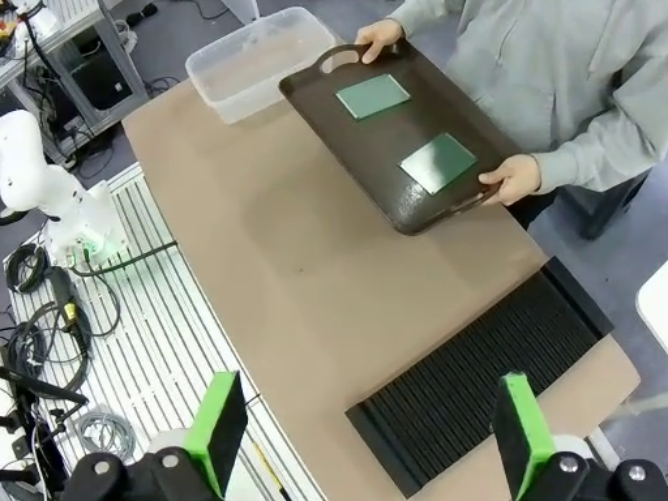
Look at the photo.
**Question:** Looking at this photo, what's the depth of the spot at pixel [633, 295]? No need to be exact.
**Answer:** Approx. 166cm.

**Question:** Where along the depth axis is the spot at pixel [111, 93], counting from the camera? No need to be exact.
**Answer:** Approx. 205cm.

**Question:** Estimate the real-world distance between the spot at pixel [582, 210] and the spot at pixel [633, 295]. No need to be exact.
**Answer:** Approx. 42cm.

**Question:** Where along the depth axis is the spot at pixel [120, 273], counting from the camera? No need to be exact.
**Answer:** Approx. 108cm.

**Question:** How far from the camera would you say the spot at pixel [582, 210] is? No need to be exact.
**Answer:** Approx. 172cm.

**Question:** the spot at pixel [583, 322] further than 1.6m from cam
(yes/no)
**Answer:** No.

